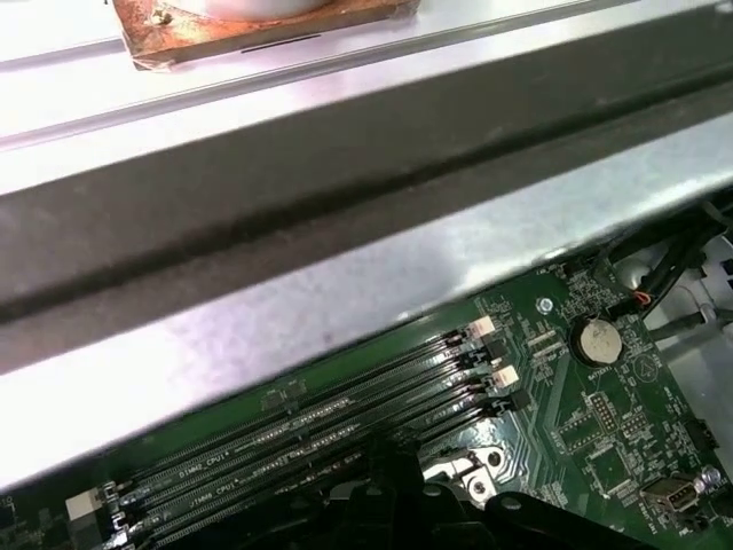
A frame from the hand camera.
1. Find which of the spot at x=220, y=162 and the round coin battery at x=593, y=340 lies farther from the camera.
round coin battery at x=593, y=340
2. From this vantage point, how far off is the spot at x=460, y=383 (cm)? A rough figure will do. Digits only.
18
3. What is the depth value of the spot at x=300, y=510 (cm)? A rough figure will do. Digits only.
9
